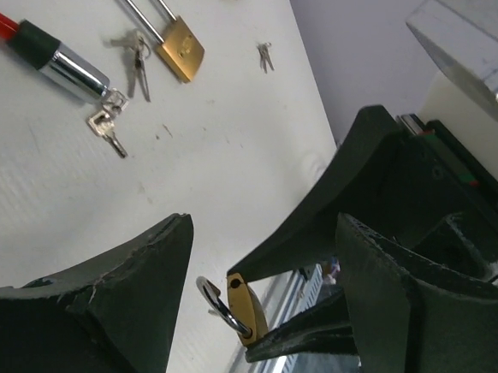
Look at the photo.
Reading the objects left to right like words in a sentence, does the padlock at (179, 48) come before or after the thin key at (101, 124)? Answer: after
Which side of centre would the thin key at (101, 124) appear on in a copy of this photo wrongly mirrored left-to-right twice, left or right? Answer: left
